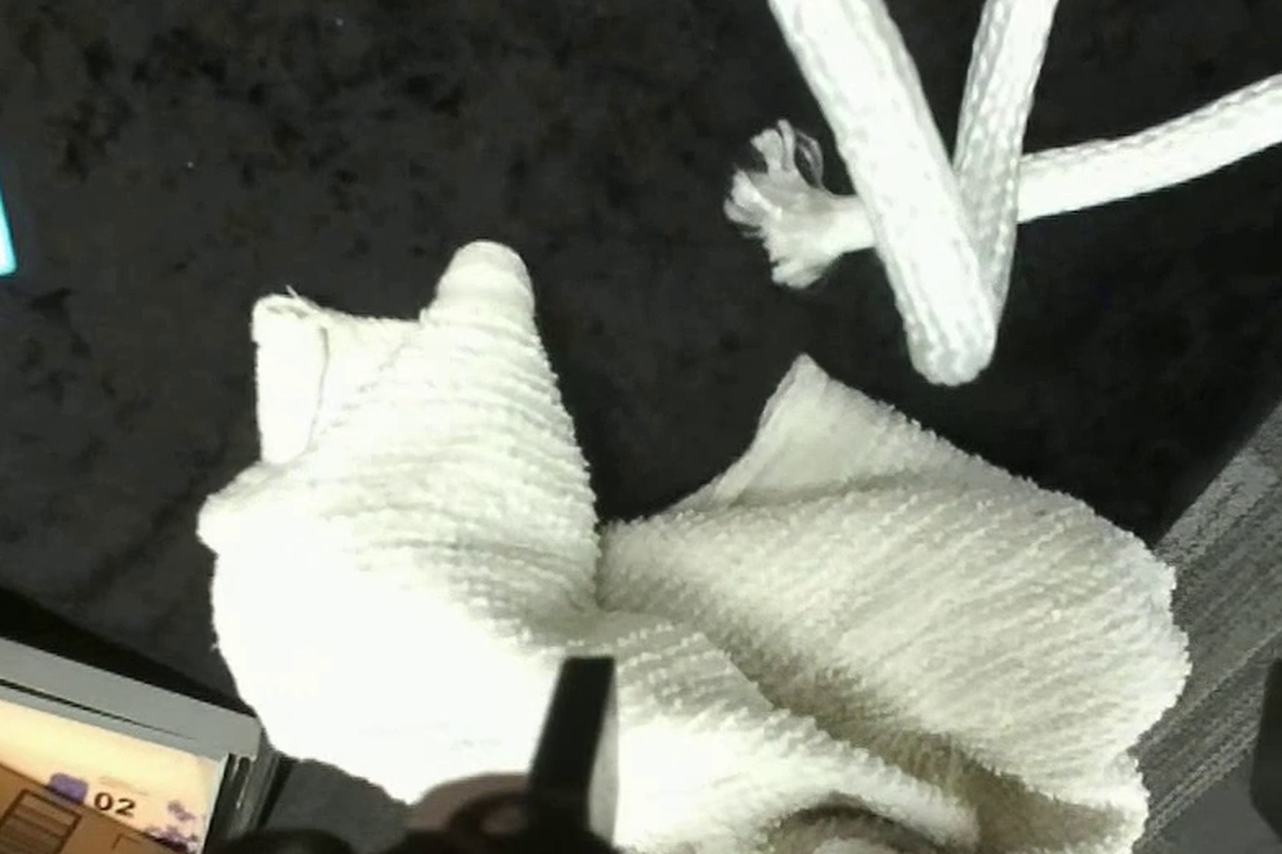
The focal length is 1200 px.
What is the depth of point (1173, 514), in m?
0.298
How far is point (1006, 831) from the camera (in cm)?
30.3
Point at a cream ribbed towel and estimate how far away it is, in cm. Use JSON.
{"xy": [713, 643], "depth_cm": 26.9}
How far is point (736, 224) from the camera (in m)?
0.263
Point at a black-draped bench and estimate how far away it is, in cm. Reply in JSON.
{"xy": [105, 331], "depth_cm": 27.1}
